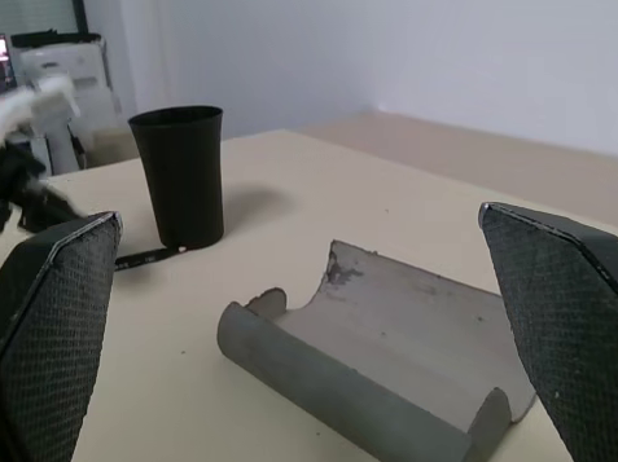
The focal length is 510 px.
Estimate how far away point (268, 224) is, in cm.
48.2
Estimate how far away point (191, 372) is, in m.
0.293
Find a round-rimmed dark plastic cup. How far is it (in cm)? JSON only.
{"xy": [169, 168], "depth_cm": 41.8}
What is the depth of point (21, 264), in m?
0.071
